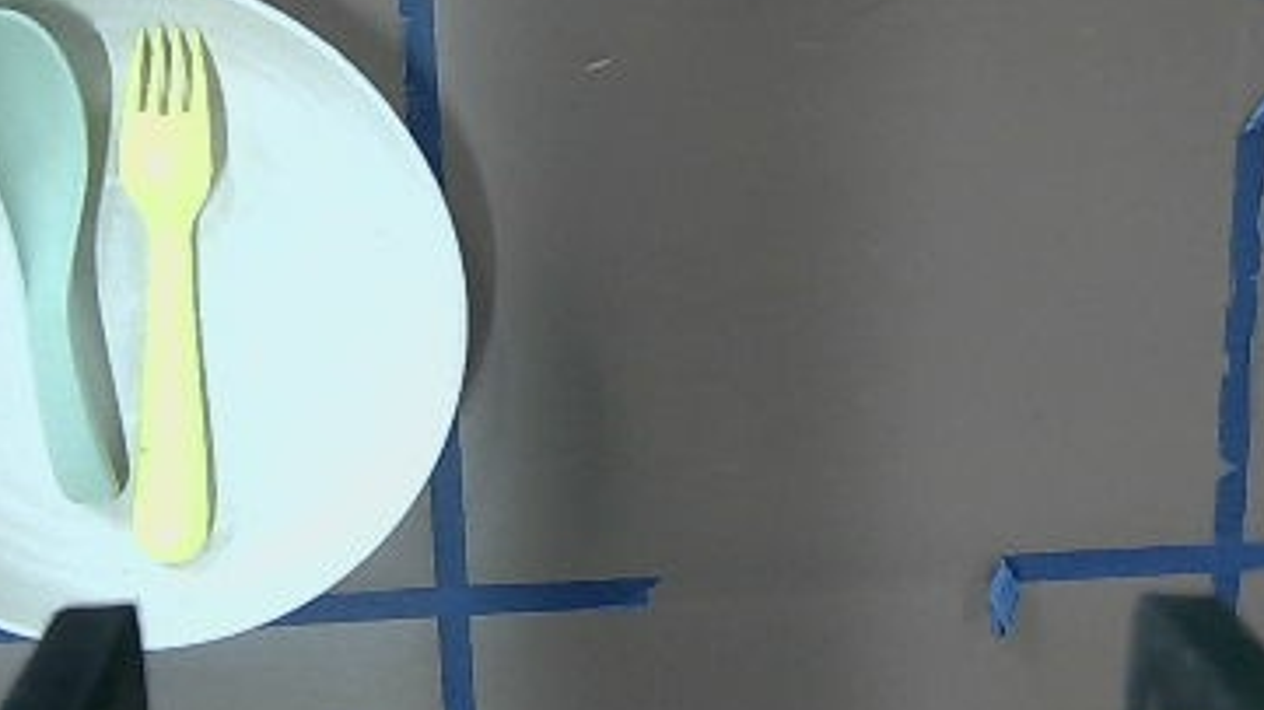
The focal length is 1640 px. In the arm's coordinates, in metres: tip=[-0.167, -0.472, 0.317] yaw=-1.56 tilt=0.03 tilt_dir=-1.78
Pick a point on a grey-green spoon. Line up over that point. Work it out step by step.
Grey-green spoon: at (15, 78)
Where the gripper would land: (547, 145)
Offset right in the picture ≈ -0.147 m
Offset up in the picture ≈ 0.024 m
Picture right, in the arm's axes = (cos(yaw), sin(yaw)) = (cos(-1.56), sin(-1.56)) = (0.011, -1.000)
Picture up, in the arm's axes = (-sin(yaw), cos(yaw)) = (1.000, 0.011)
Move = offset right · picture right + offset up · picture up = -0.147 · (0.011, -1.000) + 0.024 · (1.000, 0.011) = (0.022, 0.147) m
Target = tip + move = (-0.167, -0.472) + (0.022, 0.147) = (-0.145, -0.325) m
Distance to move = √(0.022² + 0.147²) = 0.149 m
Lined up already (within 0.02 m)? 0.149 ≥ 0.02, so no
